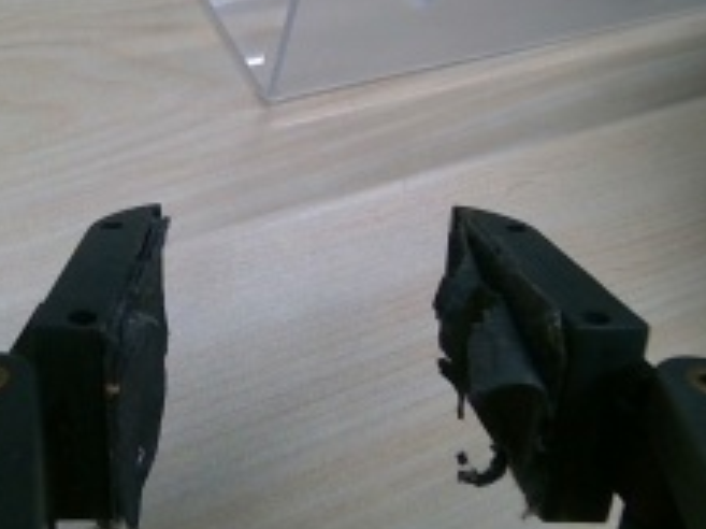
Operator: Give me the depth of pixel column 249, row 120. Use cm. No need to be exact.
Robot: 18
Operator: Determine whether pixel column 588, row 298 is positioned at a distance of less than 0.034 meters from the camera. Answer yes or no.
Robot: no
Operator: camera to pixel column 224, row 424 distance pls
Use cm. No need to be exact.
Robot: 14
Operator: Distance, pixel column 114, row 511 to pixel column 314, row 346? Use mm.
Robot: 80
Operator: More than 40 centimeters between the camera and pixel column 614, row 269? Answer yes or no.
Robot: no
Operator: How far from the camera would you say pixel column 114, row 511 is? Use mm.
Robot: 75
